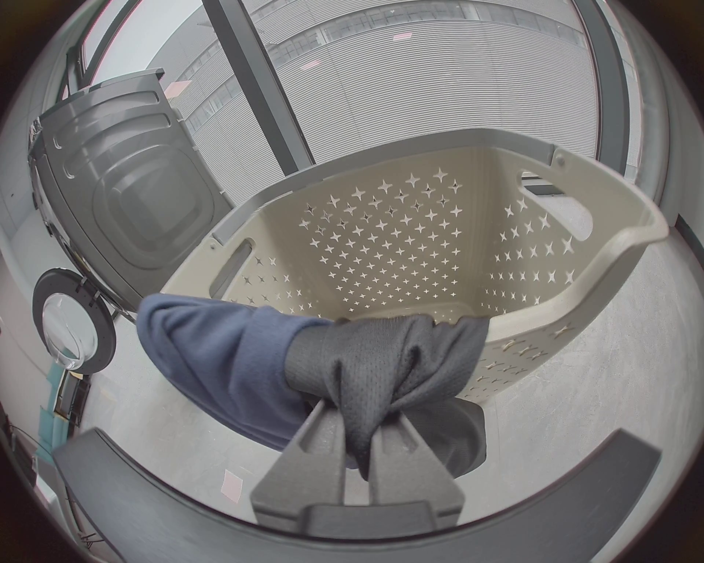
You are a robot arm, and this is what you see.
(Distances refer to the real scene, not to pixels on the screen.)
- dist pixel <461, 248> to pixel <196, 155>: 68.4 cm
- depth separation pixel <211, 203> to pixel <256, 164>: 29.0 cm
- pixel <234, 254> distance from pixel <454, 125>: 83.9 cm
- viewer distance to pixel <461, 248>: 30.0 cm
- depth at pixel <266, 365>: 8.0 cm
